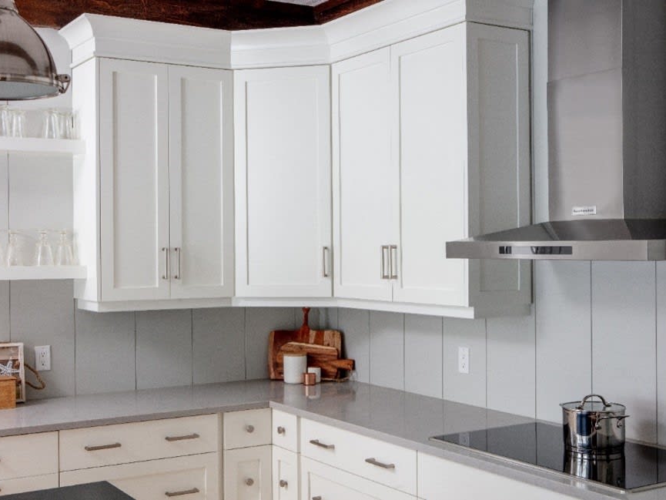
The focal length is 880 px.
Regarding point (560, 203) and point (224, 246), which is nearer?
point (560, 203)

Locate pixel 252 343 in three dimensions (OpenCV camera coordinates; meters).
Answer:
(-0.39, 0.45, 4.24)

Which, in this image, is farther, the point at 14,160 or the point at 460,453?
the point at 14,160

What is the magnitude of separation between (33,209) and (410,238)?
5.31 feet

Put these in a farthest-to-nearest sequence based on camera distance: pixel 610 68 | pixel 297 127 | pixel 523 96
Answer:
pixel 297 127 > pixel 523 96 > pixel 610 68

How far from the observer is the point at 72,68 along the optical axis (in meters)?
3.77

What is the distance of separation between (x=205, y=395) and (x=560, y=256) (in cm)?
187

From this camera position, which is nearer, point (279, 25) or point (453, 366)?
point (453, 366)

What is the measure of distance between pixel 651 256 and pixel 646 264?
1.74ft

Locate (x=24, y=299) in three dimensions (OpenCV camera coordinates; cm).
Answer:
(-130, 21, 368)

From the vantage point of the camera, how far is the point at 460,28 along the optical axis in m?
3.04

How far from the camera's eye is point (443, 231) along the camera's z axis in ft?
10.3

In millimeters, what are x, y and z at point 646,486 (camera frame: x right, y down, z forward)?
(815, 615, 2284)

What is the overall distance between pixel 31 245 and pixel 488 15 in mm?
2057

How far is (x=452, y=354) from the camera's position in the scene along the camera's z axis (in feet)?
11.6

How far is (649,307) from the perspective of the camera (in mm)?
2716

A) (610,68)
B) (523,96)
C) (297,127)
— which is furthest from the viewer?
(297,127)

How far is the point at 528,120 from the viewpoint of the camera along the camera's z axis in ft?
10.5

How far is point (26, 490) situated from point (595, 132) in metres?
2.30

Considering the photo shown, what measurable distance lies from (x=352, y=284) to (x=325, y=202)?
15.1 inches

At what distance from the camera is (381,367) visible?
397 cm

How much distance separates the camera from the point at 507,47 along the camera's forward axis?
10.3ft

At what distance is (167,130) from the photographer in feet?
12.0
